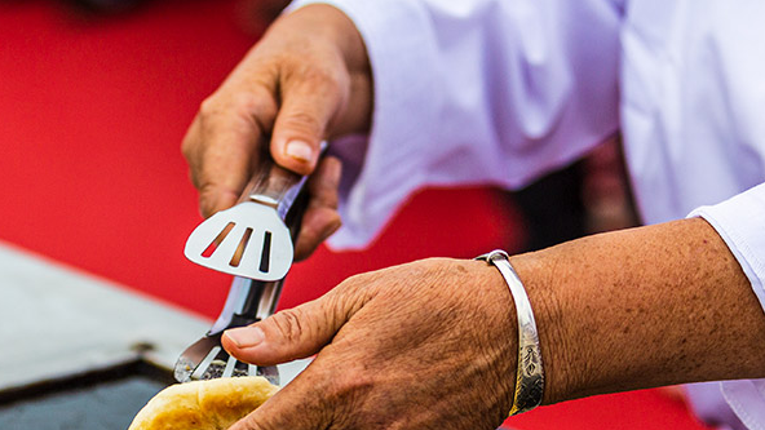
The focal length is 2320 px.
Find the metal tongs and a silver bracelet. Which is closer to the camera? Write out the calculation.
Metal tongs: at (251, 266), depth ≈ 105.0 cm
Silver bracelet: at (523, 338), depth ≈ 95.3 cm
Comparison: 95.3 < 105.0
Answer: silver bracelet
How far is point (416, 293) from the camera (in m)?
0.95
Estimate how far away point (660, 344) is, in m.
0.96
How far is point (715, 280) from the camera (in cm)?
95.8
